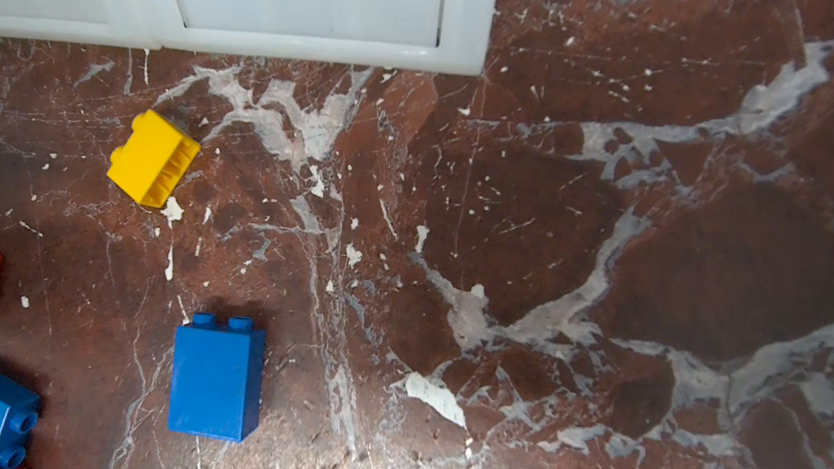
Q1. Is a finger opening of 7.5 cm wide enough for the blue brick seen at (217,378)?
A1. yep

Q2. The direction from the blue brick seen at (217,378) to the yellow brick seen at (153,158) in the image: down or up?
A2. up

